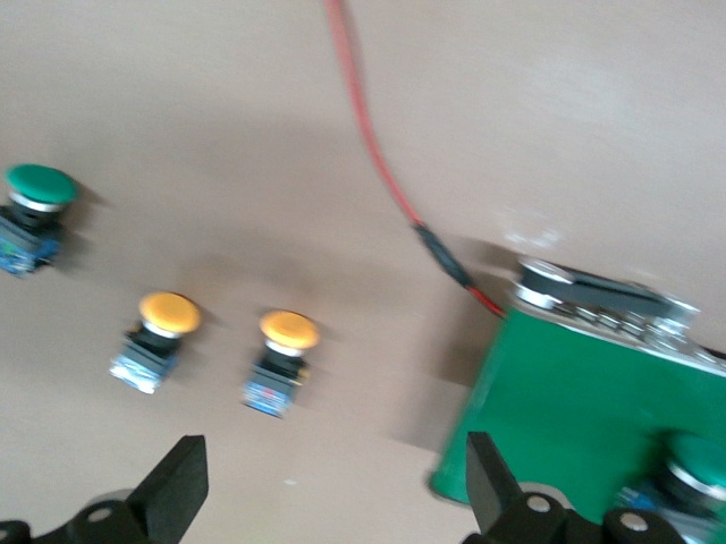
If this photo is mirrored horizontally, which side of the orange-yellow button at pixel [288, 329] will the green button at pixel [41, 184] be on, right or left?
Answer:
Right
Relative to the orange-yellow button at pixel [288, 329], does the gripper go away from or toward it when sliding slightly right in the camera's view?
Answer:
Away from
